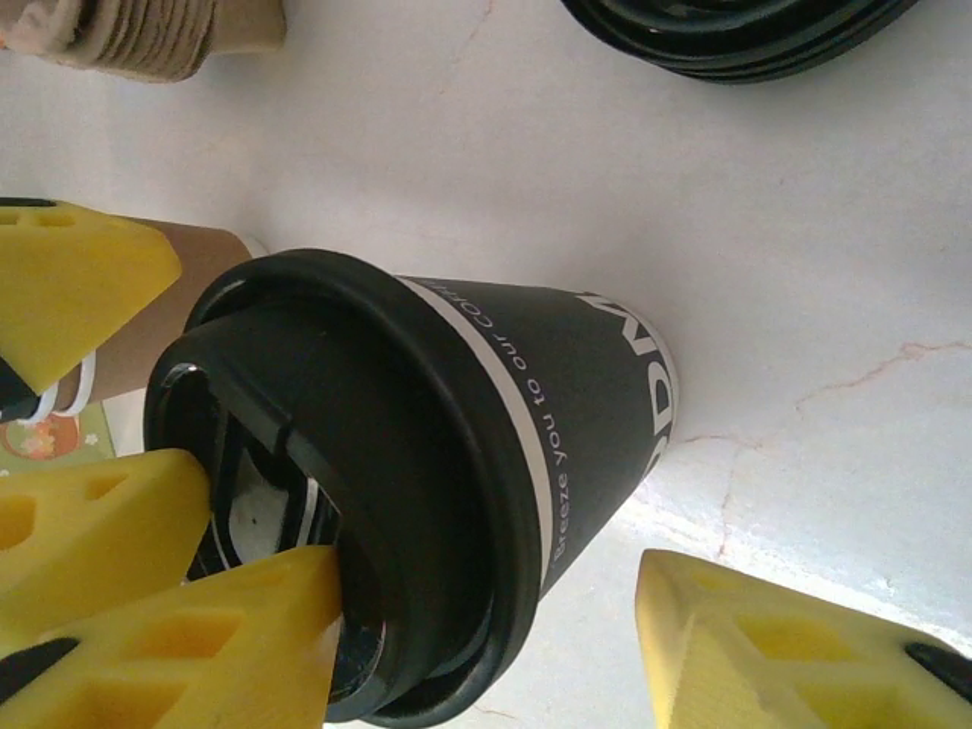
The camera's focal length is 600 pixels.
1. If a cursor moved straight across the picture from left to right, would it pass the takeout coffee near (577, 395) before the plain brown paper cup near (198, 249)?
no
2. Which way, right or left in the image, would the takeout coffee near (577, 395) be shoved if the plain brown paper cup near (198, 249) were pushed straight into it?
right
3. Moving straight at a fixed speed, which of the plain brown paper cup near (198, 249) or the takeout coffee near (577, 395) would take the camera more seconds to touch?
the plain brown paper cup
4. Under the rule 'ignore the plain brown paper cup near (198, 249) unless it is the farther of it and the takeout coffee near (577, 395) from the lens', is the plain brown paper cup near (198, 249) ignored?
no
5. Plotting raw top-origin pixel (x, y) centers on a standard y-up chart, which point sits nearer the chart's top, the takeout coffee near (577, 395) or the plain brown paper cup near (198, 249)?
the takeout coffee
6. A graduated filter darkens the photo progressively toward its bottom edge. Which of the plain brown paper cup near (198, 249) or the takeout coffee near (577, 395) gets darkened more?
the takeout coffee
